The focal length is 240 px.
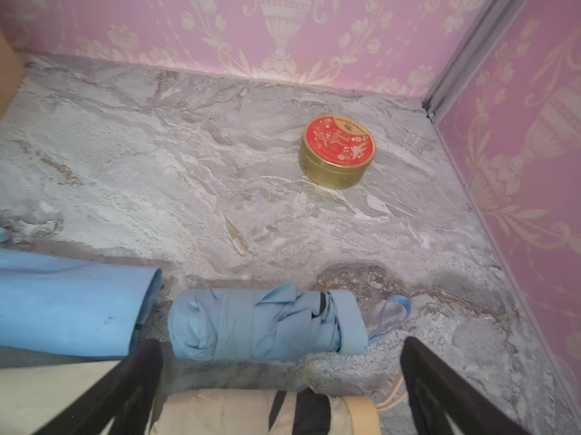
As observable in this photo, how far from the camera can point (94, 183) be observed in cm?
27.8

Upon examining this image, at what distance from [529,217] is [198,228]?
0.43 m

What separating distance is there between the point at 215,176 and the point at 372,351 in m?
0.25

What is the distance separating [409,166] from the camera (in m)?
0.38

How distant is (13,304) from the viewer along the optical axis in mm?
164

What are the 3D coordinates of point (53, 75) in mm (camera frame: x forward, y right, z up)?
(366, -382, 214)

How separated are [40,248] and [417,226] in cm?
42.3

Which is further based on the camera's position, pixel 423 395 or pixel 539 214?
pixel 539 214

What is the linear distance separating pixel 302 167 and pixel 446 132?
35.1 centimetres

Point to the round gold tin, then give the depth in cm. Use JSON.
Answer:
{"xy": [337, 151], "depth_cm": 31.4}

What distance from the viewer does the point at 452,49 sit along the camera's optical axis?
452 millimetres

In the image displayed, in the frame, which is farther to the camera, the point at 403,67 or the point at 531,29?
the point at 403,67

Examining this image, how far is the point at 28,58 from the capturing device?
37.8 centimetres

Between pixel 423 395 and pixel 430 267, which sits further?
pixel 430 267

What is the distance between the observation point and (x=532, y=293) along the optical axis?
32.1 centimetres

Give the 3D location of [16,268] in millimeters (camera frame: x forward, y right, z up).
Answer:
(181, -218, -38)

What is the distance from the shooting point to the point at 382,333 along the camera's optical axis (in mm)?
246

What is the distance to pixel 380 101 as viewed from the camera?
0.46 m
